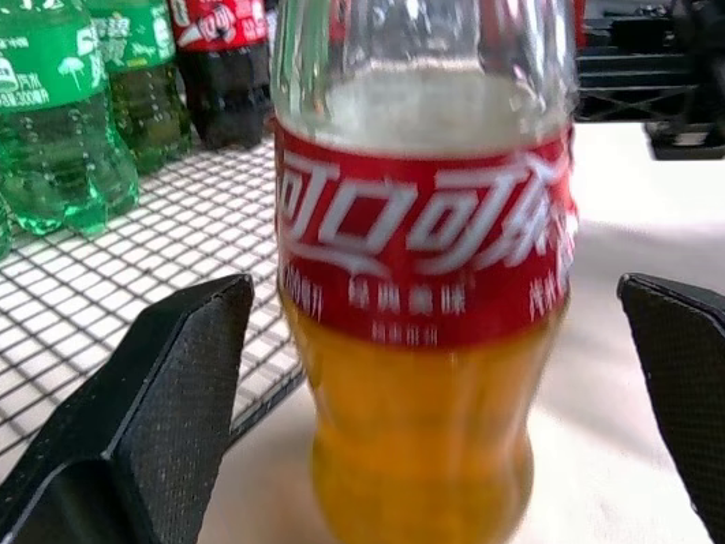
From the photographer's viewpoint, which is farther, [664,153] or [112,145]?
[112,145]

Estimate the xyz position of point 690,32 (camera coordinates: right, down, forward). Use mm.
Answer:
(107, -79, 169)

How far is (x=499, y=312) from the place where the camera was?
86 millimetres

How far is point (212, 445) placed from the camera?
8.3 cm

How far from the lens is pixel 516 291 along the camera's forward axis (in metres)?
0.085

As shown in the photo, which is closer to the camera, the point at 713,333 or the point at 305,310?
the point at 713,333

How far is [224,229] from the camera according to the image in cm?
28.1

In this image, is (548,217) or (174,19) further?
(174,19)

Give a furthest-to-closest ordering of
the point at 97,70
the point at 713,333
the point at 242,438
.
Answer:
the point at 97,70, the point at 242,438, the point at 713,333

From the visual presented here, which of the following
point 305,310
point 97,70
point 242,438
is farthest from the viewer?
point 97,70

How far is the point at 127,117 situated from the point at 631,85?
0.268 meters

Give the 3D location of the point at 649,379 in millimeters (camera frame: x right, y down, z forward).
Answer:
(51, 19, 93)

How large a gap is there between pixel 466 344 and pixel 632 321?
0.035 metres

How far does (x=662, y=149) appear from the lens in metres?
0.198

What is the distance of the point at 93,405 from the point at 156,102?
0.300 meters

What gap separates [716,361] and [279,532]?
112 mm

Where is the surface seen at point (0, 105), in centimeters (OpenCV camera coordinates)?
(-15.4, -7.1, 23.6)

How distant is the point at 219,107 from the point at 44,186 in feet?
0.413

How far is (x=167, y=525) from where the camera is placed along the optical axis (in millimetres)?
67

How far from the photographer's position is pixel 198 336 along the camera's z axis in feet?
0.256

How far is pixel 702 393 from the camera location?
75 mm

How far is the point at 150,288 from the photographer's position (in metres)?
0.241

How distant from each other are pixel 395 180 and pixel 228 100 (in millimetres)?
305
